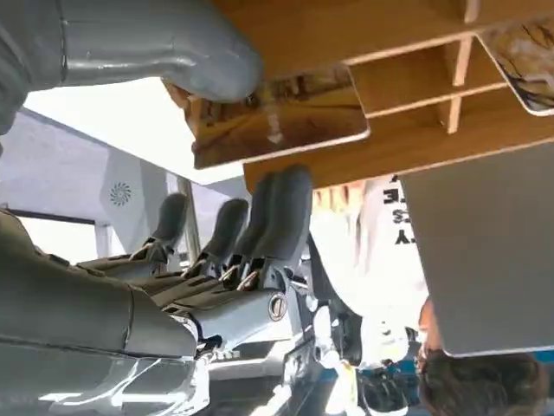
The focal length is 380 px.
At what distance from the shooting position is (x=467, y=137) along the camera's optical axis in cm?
16.1

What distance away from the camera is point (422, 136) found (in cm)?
16.6

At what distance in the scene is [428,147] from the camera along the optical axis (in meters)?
0.164

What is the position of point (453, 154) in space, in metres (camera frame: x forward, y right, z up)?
(0.160, 0.073, 0.022)

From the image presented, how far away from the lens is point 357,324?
189.8 cm

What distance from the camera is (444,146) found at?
0.532 feet

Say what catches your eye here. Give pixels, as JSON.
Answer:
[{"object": "card", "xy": [280, 122]}, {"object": "person", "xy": [379, 252]}, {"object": "wooden divided tray", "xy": [423, 86]}]

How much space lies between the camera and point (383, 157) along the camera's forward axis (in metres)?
0.168

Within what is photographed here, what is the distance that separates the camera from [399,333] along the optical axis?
1887mm

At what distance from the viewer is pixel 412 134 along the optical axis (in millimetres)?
167
